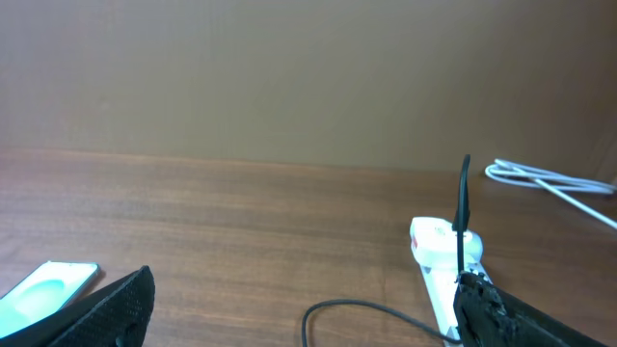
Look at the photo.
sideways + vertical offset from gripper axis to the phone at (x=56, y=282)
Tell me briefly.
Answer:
Shift 10.3 in left and 6.7 in down.
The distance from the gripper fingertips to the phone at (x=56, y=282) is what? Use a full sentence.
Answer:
Measured from the fingertips, the phone at (x=56, y=282) is 14.1 in away.
